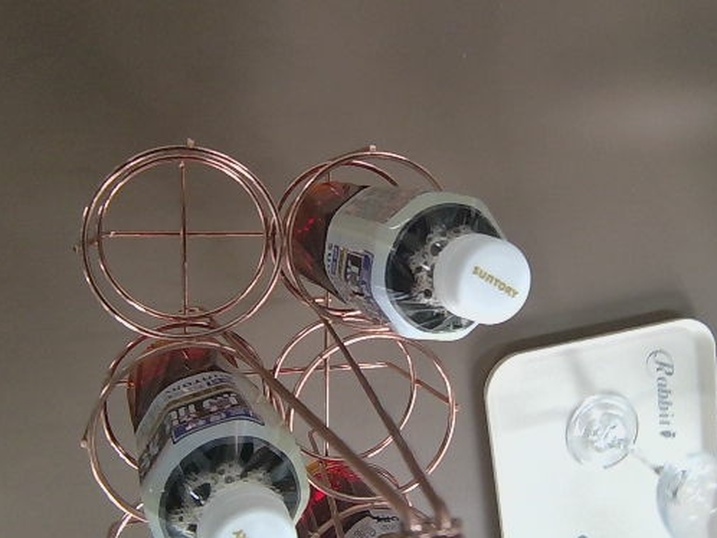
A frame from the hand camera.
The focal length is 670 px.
the depth at the spot at pixel (x=475, y=494)?
Answer: The scene depth at the spot at pixel (x=475, y=494) is 59.9cm.
Range to the spot at pixel (x=716, y=317)?
Answer: The spot at pixel (x=716, y=317) is at a depth of 62.7cm.
Distance from the spot at pixel (x=707, y=225) to the spot at pixel (x=475, y=494)?
Answer: Taking depth into account, the spot at pixel (x=475, y=494) and the spot at pixel (x=707, y=225) are 32.7cm apart.
Depth comparison between the spot at pixel (x=707, y=225) and the spot at pixel (x=413, y=17): which is farther?
Answer: Checking the spot at pixel (x=707, y=225) against the spot at pixel (x=413, y=17), the farther from the camera turns out to be the spot at pixel (x=707, y=225).
Is the spot at pixel (x=370, y=340) at less than 20cm from the camera? (Y/N)
Answer: N.
For the log: distance between the spot at pixel (x=413, y=17) and the spot at pixel (x=261, y=279)?
Answer: The distance from the spot at pixel (x=413, y=17) to the spot at pixel (x=261, y=279) is 23.1cm.
I'd like the distance from the camera to the spot at pixel (x=519, y=423).
Answer: From the look of it, the spot at pixel (x=519, y=423) is 59.4cm from the camera.
In this picture, how far from the camera is the spot at pixel (x=261, y=279)?
Answer: The photo places the spot at pixel (x=261, y=279) at a depth of 51.9cm.
